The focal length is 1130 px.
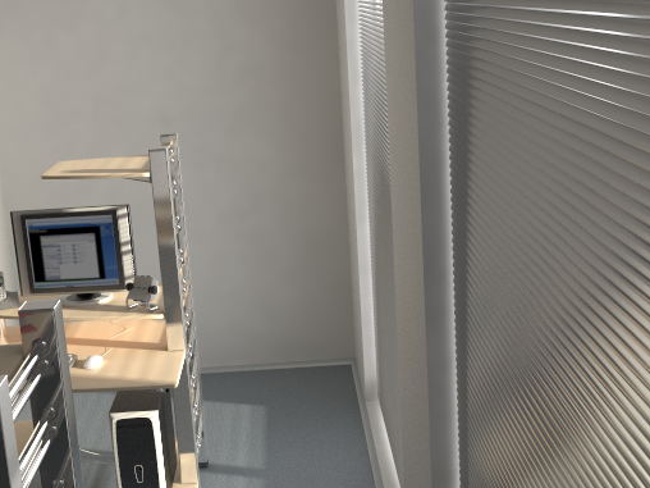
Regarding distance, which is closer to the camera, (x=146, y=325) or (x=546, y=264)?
(x=546, y=264)

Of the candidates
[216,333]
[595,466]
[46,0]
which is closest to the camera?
[595,466]

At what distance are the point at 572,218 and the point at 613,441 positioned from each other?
313mm

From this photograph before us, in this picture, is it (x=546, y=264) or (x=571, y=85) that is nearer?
(x=571, y=85)

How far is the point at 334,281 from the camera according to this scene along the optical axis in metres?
6.52

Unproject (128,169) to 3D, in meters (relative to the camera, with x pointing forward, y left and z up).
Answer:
(4.57, 0.80, 0.30)

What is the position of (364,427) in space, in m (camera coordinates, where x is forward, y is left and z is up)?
(5.62, -0.19, -0.91)

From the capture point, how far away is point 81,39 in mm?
6169

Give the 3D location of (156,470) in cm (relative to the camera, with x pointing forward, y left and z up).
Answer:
(447, 67, -91)

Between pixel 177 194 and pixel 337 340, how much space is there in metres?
1.95

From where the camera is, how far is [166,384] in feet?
13.8

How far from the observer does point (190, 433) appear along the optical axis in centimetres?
470

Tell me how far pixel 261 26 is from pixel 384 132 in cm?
201

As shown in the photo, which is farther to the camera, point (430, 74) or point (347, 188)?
point (347, 188)

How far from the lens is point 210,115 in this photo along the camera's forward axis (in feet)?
20.6

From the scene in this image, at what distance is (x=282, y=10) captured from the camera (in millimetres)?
6186

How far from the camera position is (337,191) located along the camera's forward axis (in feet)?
21.0

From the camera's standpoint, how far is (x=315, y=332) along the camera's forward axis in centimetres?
658

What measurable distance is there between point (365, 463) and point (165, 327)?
112cm

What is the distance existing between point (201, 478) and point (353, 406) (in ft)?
3.59

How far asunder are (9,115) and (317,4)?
5.93 ft

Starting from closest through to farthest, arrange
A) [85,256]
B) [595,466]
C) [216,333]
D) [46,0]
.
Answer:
[595,466], [85,256], [46,0], [216,333]

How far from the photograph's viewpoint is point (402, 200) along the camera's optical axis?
3.22 metres
